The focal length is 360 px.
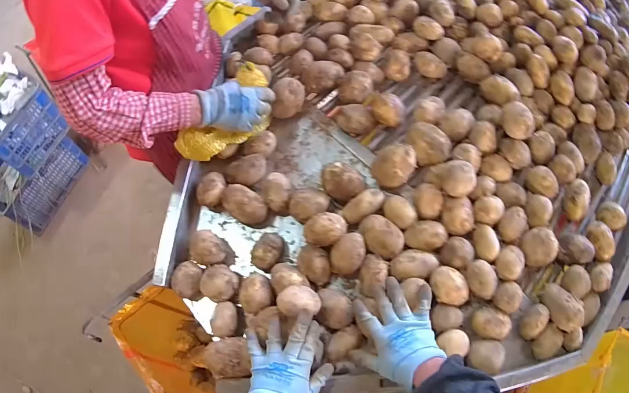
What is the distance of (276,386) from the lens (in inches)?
16.55

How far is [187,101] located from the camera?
54.4 cm

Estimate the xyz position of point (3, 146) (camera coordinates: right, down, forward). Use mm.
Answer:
(-1304, -201, 1059)

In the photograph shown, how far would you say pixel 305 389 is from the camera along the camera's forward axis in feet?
1.415

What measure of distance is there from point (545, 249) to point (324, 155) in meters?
0.445

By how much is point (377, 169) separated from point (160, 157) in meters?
0.454

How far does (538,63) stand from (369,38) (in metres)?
0.376

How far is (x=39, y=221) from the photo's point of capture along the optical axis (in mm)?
1429

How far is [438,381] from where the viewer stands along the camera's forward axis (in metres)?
0.388

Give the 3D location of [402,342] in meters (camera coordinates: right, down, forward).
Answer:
(0.124, 0.201, 0.453)

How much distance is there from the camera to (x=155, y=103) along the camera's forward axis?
50.9 cm

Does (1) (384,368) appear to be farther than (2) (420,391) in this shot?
Yes

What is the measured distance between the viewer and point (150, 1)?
42.1cm

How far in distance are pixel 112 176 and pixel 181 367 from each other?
1089 millimetres

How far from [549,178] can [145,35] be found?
0.727 meters

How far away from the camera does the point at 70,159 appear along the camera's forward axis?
149.7 cm

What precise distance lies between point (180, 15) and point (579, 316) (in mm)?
816

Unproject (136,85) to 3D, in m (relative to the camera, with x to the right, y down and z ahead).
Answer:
(-0.297, -0.187, 0.524)

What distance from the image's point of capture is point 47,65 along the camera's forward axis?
1.127 feet
